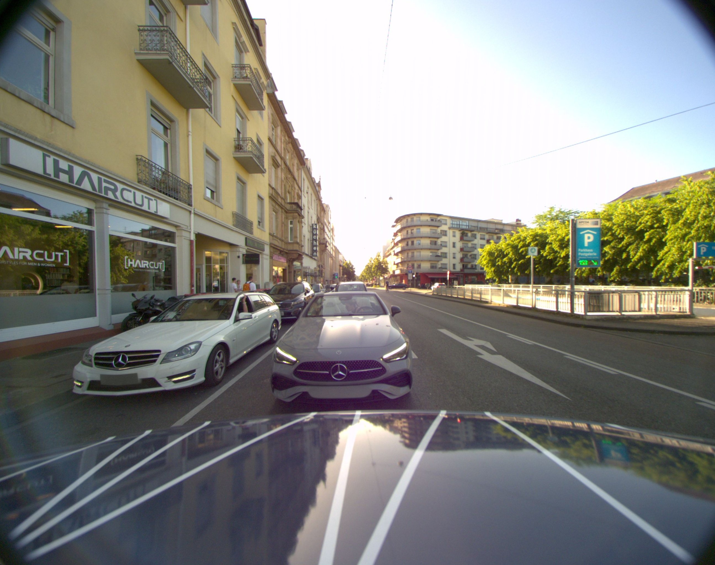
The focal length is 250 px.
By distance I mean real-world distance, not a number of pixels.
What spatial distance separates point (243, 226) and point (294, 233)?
9.41 meters

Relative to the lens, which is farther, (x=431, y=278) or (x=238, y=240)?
(x=431, y=278)

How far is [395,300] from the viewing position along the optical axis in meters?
21.3

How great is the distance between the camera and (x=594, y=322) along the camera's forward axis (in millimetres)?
9402

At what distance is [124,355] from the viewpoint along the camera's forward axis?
3402mm

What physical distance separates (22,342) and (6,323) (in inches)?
18.8

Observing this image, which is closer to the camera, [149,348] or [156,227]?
[149,348]

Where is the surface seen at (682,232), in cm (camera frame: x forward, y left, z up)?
(1404, -1807, 297)

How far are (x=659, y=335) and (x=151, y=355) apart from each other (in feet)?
40.4

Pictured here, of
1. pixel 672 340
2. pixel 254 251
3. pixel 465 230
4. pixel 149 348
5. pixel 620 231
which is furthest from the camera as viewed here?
pixel 465 230

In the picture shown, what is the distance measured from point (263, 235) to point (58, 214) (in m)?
11.1

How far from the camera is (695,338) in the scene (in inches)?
278

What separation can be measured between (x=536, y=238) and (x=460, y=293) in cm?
1382

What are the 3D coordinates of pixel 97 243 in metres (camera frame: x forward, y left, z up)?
(6.59, 6.86, 1.10)

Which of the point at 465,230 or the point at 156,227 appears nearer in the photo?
the point at 156,227

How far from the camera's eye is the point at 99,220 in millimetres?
6590

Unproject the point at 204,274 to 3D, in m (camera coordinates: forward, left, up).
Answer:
(13.41, 8.24, 0.57)

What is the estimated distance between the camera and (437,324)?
976 cm

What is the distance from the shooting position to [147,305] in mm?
7226

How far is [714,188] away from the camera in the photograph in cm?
1319

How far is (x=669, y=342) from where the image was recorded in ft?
22.6

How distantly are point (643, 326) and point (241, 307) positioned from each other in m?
12.6

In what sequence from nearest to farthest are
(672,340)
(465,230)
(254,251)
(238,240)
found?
(672,340) → (238,240) → (254,251) → (465,230)
